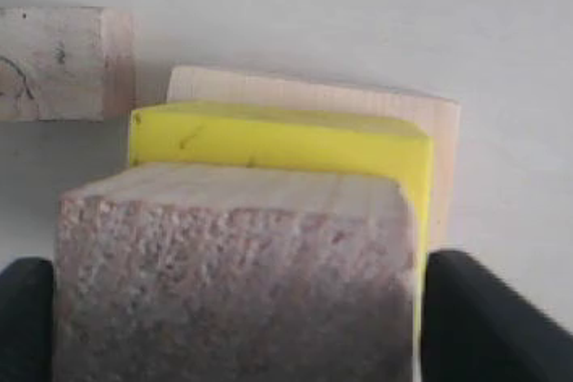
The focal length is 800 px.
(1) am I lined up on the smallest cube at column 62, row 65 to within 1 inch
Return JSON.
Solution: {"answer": false}
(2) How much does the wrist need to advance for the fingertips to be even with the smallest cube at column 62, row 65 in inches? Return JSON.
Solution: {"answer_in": 6.2}
